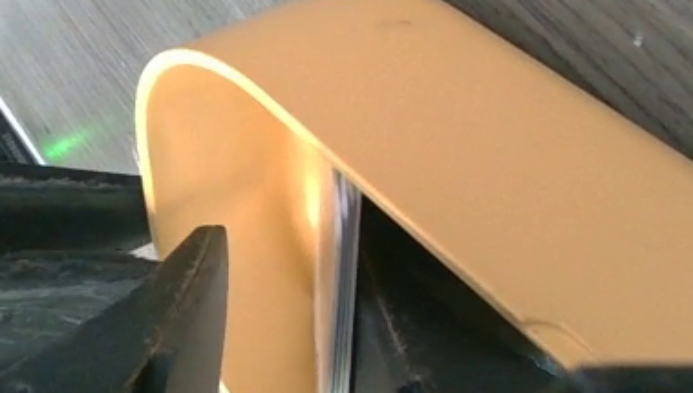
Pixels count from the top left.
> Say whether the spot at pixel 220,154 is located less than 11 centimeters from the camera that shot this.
no
